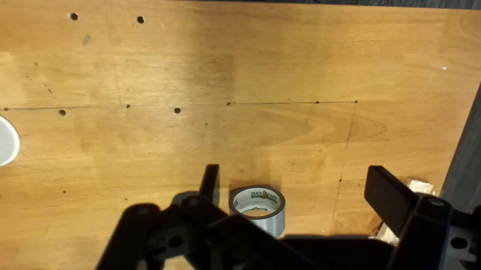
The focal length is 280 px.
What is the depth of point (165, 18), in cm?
37.1
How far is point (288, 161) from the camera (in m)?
0.485
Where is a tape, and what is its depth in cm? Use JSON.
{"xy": [257, 199], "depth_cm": 48.2}
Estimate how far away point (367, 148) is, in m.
0.498
